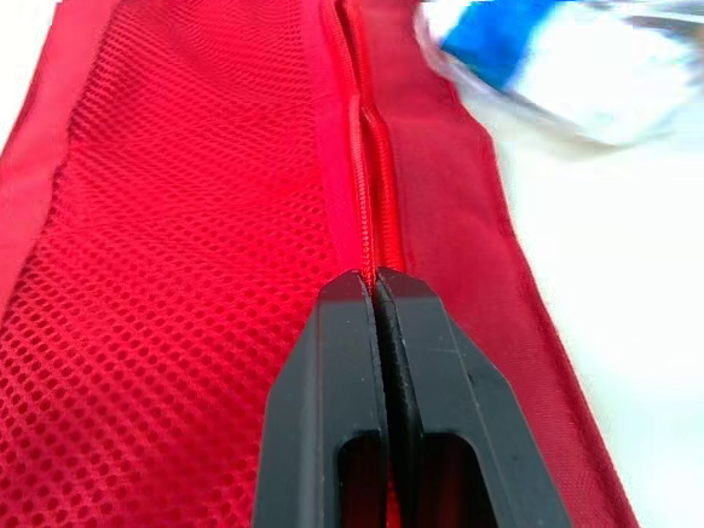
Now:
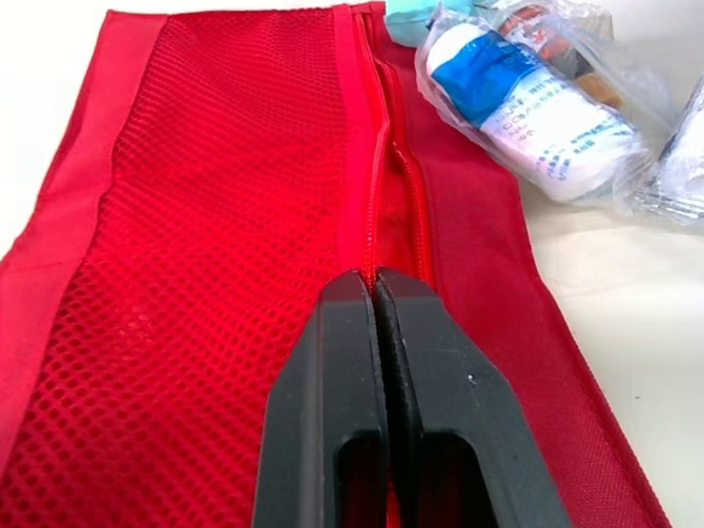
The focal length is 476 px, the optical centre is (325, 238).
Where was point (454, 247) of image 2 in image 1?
[424, 209]
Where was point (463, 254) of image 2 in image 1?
[434, 216]
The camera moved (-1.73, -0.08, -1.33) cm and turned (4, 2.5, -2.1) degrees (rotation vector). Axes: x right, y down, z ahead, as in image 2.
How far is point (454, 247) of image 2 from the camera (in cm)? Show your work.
Same point in image 1: (424, 209)
Lens distortion: small
Without the rotation = (424, 209) rotated by (-4, -2.5, 2.1) degrees = (403, 246)
Shift in x = 403 − 454 = -51 px
Pixels from centre = 403 − 325 = 78 px
Depth = (focal length × move right − pixels from centre × move ahead) / shift = (476 × (-1.73) − 78 × (-1.33)) / (-51) = (-823.48 − (-103.74)) / (-51) = -719.74 / (-51) = 14.1 cm
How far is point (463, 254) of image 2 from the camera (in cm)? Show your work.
Same point in image 1: (434, 216)
Lens distortion: small
Without the rotation = (434, 216) rotated by (-4, -2.5, 2.1) degrees = (412, 253)
Shift in x = 412 − 463 = -51 px
Pixels from centre = 412 − 325 = 87 px
Depth = (focal length × move right − pixels from centre × move ahead) / shift = (476 × (-1.73) − 87 × (-1.33)) / (-51) = (-823.48 − (-115.71)) / (-51) = -707.77 / (-51) = 13.9 cm
